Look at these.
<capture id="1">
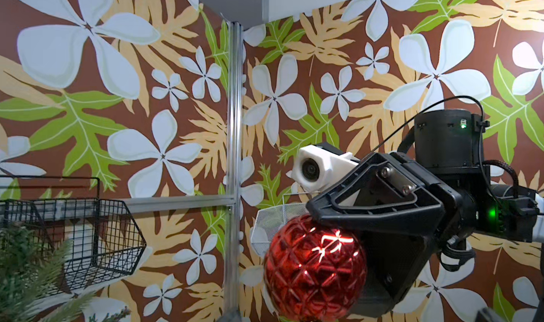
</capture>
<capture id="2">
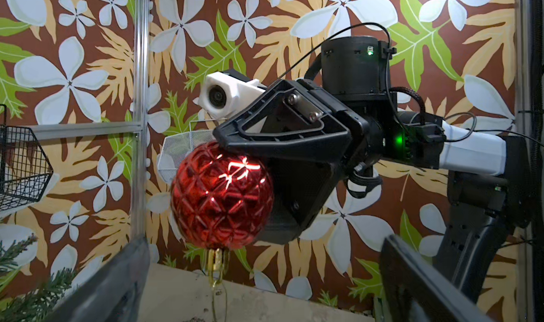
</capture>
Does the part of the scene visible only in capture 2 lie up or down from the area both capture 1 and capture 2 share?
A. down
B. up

A

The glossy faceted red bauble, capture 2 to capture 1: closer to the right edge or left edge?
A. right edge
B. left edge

A

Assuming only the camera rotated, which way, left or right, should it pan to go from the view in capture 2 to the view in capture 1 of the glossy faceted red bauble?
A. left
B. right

A

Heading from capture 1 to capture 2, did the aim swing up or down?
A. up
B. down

B

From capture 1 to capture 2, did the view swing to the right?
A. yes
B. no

A

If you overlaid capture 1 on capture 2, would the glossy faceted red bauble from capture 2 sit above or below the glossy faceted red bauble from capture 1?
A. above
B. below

A

